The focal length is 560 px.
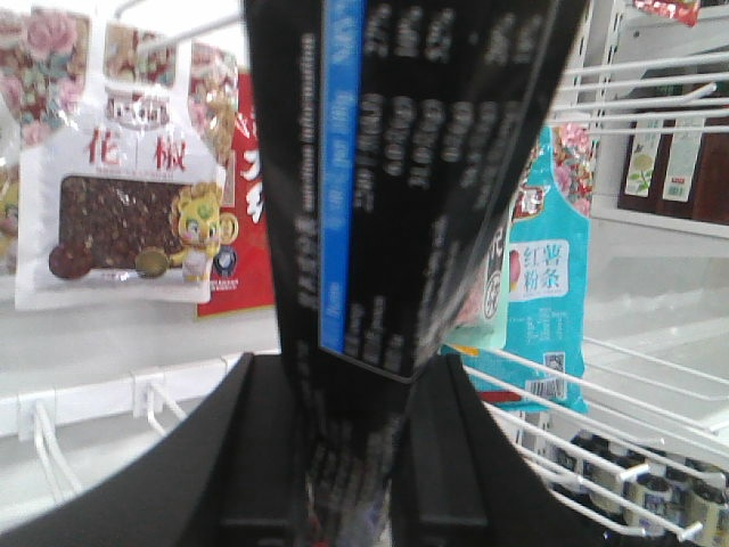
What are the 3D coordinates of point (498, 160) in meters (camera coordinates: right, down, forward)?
(0.016, -0.009, 0.060)

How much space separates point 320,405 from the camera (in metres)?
0.09

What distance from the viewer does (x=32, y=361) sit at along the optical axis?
46.7 centimetres

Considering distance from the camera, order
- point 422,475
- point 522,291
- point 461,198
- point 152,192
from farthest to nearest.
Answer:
1. point 522,291
2. point 152,192
3. point 422,475
4. point 461,198

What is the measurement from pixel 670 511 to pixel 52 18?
3.444 ft

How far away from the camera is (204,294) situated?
0.45m

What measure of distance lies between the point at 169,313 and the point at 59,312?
0.09 metres

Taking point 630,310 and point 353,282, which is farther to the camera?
point 630,310

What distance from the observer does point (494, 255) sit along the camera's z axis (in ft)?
1.19

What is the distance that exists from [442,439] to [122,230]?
1.163ft

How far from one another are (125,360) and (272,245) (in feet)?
1.61

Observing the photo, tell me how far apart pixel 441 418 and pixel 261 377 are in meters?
0.03

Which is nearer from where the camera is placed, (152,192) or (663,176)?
(152,192)

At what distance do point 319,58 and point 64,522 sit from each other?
5.8 centimetres

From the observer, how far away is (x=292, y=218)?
0.07 metres

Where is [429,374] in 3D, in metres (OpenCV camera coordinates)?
(0.015, 0.023, 0.105)

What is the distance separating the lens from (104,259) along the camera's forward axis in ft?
1.28

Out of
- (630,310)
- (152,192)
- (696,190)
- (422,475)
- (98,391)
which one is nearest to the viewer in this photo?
(422,475)

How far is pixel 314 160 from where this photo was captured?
0.06m

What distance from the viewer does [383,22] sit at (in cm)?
5.2

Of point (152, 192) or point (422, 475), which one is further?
point (152, 192)

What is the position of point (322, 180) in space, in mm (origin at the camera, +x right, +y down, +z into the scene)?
(-3, -8, 62)

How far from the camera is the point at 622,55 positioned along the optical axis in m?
0.90
